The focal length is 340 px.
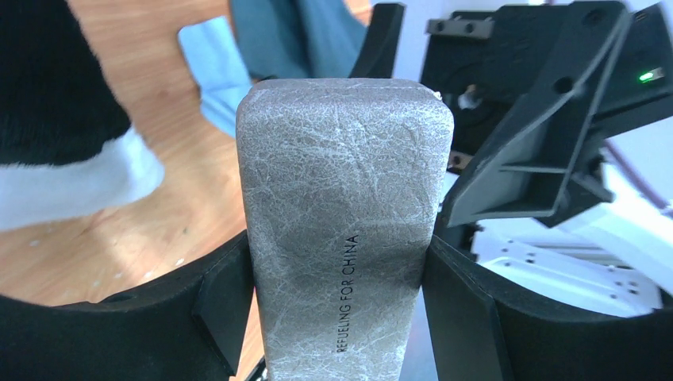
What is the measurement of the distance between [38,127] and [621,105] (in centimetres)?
30.8

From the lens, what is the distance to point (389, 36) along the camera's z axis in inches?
8.53

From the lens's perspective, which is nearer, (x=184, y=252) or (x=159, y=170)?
(x=159, y=170)

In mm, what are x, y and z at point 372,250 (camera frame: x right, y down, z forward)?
(10, 19, 116)

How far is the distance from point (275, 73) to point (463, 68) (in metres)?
0.225

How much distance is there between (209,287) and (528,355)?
0.250 feet

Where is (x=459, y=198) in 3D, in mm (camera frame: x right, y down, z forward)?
(46, 2, 135)

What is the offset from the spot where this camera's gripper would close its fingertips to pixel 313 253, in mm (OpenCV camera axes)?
(-9, 1, -35)

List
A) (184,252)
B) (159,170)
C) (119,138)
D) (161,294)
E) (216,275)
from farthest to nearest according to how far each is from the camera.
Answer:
(184,252) → (159,170) → (119,138) → (216,275) → (161,294)

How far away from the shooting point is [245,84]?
13.13 inches

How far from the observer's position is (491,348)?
7.9cm

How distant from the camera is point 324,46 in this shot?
0.388 meters

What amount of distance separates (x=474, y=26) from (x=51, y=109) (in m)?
0.212

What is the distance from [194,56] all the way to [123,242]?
168 millimetres

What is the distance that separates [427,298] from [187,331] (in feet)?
0.293

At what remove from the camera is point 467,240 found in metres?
0.427

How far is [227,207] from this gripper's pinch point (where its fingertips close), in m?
0.206

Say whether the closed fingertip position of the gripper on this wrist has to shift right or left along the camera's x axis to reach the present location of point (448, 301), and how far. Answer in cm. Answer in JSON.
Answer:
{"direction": "right", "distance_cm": 3.5}

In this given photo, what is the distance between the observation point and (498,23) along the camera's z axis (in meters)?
0.190

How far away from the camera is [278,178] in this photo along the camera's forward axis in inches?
3.93

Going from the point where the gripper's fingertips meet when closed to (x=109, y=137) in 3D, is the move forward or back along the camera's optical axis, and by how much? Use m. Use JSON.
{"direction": "forward", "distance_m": 0.023}

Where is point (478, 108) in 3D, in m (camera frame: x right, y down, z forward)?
(0.083, -0.052, 0.209)

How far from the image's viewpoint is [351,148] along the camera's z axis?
0.323ft

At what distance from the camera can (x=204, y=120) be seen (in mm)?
310

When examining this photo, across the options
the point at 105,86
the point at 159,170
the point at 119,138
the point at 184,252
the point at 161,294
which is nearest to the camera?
the point at 161,294

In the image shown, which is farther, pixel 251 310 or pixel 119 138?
pixel 251 310

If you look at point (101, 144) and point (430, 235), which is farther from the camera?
point (101, 144)
